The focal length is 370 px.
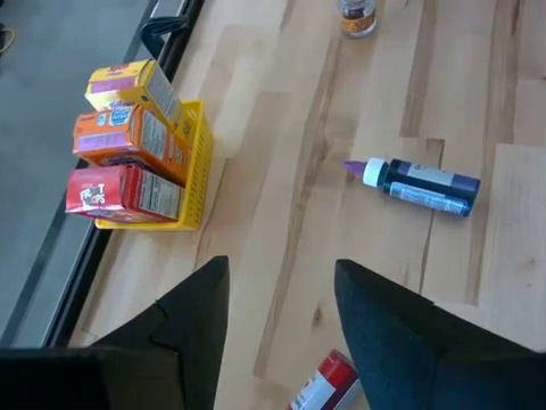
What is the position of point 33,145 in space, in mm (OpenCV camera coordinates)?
(-1302, -325, 1909)

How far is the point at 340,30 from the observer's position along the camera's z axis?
46.4cm

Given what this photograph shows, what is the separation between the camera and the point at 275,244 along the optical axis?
38.6 centimetres

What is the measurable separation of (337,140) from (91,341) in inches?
14.13

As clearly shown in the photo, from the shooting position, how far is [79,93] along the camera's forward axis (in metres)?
1.952

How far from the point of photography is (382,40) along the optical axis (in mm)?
440

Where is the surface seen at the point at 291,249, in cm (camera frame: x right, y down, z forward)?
(1.8, 4.6, 37.9)

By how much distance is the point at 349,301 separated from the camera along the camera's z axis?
0.309 ft

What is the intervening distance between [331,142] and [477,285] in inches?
7.71

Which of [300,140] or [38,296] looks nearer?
[300,140]

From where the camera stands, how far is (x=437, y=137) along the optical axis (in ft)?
1.242

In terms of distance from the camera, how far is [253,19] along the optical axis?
51.5 centimetres

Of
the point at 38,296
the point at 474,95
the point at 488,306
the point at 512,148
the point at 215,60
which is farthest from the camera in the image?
the point at 38,296

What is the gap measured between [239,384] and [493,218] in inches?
10.89

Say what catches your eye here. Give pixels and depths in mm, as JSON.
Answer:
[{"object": "red-capped bottle", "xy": [323, 385], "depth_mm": 294}]

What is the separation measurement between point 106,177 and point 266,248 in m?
0.172

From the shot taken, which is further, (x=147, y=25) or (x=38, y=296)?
(x=38, y=296)

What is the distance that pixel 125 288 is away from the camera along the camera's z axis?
419 mm
